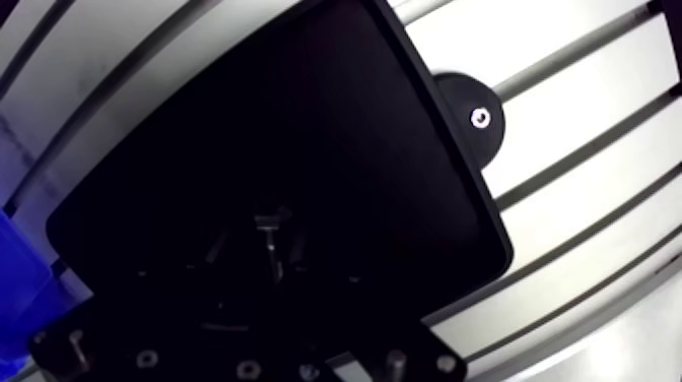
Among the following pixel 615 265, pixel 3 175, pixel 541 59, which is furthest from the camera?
pixel 615 265

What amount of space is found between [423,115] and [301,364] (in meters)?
0.11

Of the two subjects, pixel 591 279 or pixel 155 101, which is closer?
pixel 155 101

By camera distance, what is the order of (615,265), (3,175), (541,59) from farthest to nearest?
1. (615,265)
2. (3,175)
3. (541,59)

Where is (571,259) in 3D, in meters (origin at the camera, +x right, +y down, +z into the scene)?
(0.137, 0.034, 0.195)

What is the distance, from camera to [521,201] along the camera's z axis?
0.18 meters

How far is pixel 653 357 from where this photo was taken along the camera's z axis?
23.0 cm

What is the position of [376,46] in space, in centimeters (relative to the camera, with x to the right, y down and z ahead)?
(1.5, -6.0, 14.2)

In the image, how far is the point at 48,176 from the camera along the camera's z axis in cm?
16.9

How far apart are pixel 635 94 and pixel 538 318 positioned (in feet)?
0.48

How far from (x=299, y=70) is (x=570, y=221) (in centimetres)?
15.9

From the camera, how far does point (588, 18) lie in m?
0.14

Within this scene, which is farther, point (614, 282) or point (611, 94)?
point (614, 282)

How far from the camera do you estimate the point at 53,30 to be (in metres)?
0.14

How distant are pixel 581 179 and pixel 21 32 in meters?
0.30

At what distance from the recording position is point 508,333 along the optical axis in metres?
0.22

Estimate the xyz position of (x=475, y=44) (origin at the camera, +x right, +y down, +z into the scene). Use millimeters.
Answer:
(57, -65, 145)

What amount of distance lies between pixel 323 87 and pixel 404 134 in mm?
38

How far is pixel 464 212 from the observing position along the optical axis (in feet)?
0.57

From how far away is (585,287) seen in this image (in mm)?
205

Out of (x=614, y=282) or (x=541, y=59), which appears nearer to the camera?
(x=541, y=59)

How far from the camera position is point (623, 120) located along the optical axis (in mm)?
162
